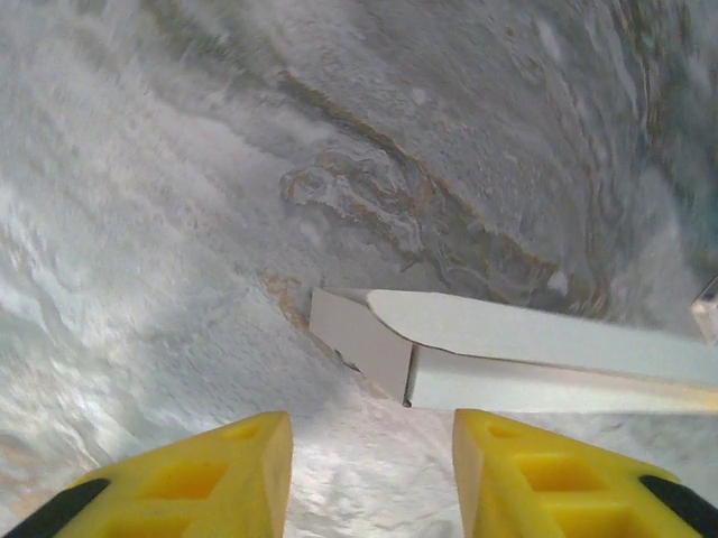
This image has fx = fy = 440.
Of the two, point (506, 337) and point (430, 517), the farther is point (430, 517).
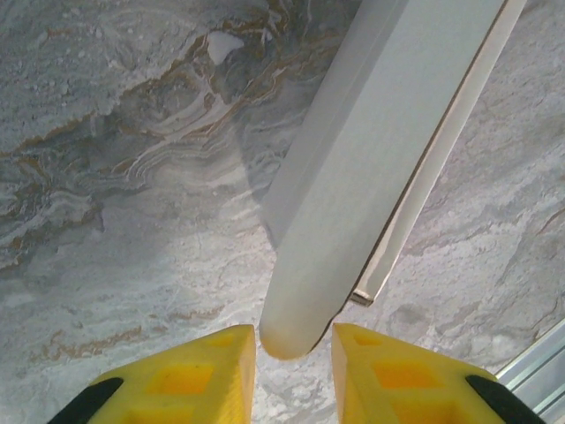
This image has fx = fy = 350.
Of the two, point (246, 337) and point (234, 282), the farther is point (234, 282).
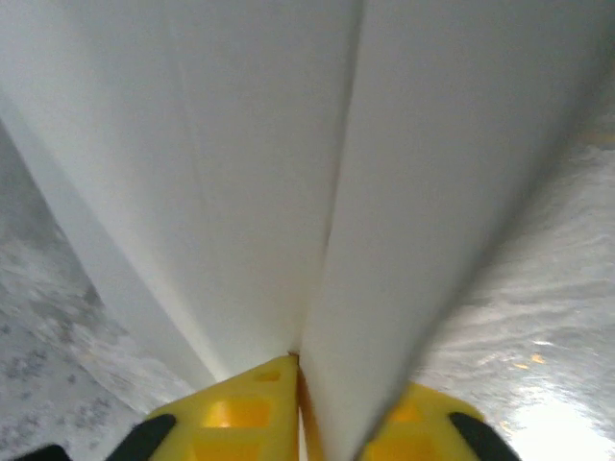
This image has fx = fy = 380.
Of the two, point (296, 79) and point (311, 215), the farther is point (311, 215).
